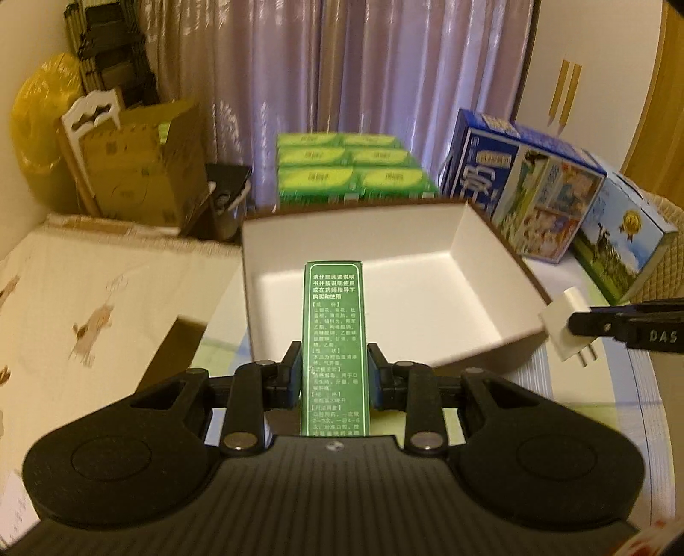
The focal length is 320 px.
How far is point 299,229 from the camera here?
0.427 m

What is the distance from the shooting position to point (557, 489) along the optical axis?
4.0 centimetres

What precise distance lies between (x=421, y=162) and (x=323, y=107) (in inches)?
20.81

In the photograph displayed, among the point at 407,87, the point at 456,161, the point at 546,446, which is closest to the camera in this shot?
the point at 546,446

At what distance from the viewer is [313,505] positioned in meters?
0.045

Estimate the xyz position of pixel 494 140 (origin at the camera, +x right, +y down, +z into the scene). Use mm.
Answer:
(242, -212, 423)

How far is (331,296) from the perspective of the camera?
0.144m

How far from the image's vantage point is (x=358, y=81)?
1188 mm

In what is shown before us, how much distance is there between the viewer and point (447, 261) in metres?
0.535

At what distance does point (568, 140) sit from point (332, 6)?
3.287 feet

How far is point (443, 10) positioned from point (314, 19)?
1.733ft

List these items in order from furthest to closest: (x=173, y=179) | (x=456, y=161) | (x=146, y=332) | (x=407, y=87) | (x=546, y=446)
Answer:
(x=407, y=87) > (x=173, y=179) > (x=146, y=332) > (x=456, y=161) > (x=546, y=446)

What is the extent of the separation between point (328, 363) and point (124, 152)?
1.071 m

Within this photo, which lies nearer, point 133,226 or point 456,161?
point 456,161

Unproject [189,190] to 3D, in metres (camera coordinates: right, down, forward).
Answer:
(-0.550, -0.323, 1.065)

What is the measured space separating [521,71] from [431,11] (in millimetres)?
454

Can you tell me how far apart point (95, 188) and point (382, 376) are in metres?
1.286

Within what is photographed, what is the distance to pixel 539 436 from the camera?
0.184 feet

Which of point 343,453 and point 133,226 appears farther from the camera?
point 133,226

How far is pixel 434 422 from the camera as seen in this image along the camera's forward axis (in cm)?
6.8

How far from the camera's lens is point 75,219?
95.2 centimetres

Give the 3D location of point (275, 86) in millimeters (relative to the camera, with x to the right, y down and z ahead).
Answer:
(-288, -867, 1252)
